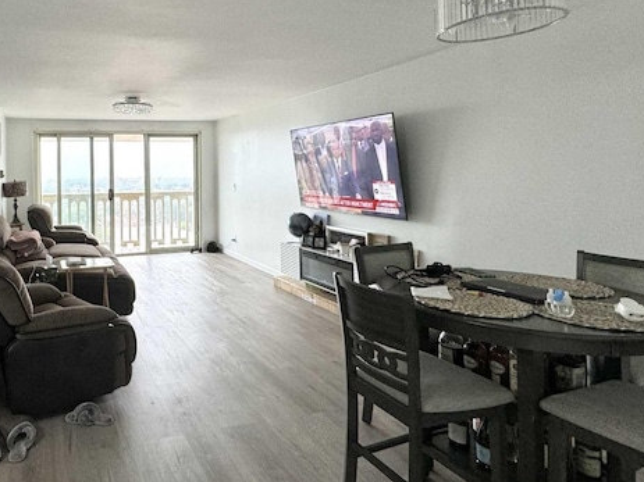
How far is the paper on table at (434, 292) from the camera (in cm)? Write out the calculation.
Edges: (410, 291), (450, 293)
True size ≈ 16.9 cm
Apparent size = √((450 - 410)² + (293 - 291)²) = 40 px
Focal length ≈ 500 px
Distance = focal length × true size / apparent size = 500 × 16.9 / 40 = 211.2 cm
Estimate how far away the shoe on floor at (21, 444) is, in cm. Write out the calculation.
Edges: (31, 422), (8, 461)
True size ≈ 23.1 cm
Apparent size = √((31 - 8)² + (461 - 422)²) = 45 px
Distance = focal length × true size / apparent size = 500 × 23.1 / 45 = 256.7 cm
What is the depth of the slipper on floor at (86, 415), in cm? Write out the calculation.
Edges: (64, 417), (113, 417)
True size ≈ 27.7 cm
Apparent size = 113 - 64 = 49 px
Distance = focal length × true size / apparent size = 500 × 27.7 / 49 = 282.7 cm
